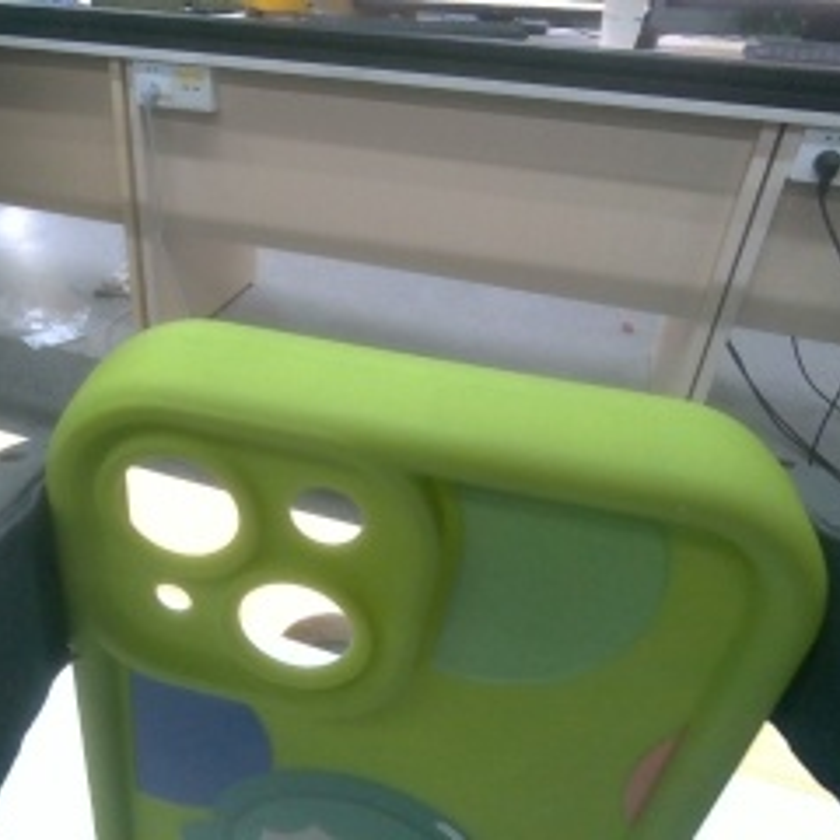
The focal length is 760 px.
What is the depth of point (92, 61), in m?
1.516
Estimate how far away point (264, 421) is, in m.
0.072
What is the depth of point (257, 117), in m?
1.477
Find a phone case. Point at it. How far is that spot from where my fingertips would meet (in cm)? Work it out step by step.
Where the fingertips would meet: at (371, 465), depth ≈ 11.2 cm
Phone case: at (453, 638), depth ≈ 8.0 cm
Forward = object depth - fingertip depth = 8.0 - 11.2 = -3.2 cm
Right of the fingertips ≈ 0.6 cm
Down from the fingertips ≈ 1.6 cm
Total distance = sqrt(forward^2 + right^2 + down^2) = sqrt((-3.2)^2 + 0.6^2 + 1.6^2) = 3.6 cm
